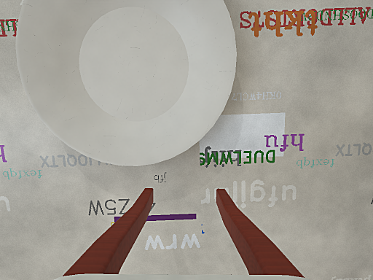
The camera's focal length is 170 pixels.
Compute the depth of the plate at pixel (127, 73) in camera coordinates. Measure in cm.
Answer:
16.1 cm
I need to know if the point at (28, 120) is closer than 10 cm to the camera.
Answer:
Nope
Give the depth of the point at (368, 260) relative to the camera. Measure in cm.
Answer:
19.4 cm
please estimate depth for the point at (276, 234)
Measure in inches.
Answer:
7.4 in
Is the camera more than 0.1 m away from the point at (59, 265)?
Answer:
Yep
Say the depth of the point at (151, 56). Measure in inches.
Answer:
6.3 in
